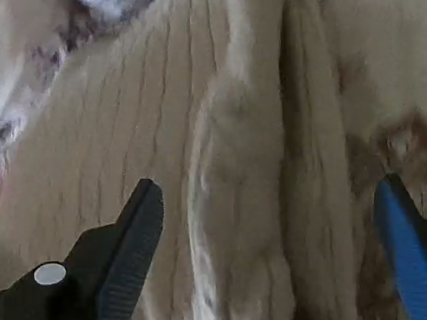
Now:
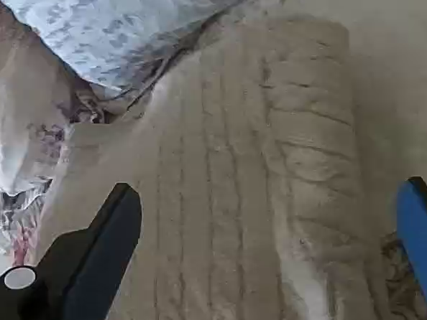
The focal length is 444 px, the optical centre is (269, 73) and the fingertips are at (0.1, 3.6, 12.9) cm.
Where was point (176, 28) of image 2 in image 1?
out of view
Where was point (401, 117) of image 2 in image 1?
[407, 14]
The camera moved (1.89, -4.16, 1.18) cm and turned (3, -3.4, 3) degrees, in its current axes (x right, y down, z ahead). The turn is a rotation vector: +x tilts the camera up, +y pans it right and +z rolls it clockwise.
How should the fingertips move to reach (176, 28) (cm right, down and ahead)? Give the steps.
Match in image 1: out of view, so can't triangulate
Estimated depth ≈ 32.5 cm
Right of the camera = (x - centre x) × depth / focal length = (176 - 269) × 32.5 / 444 = -6.8 cm
Down from the camera = (y - centre y) × depth / focal length = (28 - 73) × 32.5 / 444 = -3.3 cm
Offset = (right, down, depth) - fingertips = (-6.8, -3.3, 32.5) - (0.1, 3.6, 12.9) = (-6.9, -6.9, 19.6) cm
Between the fingers? no
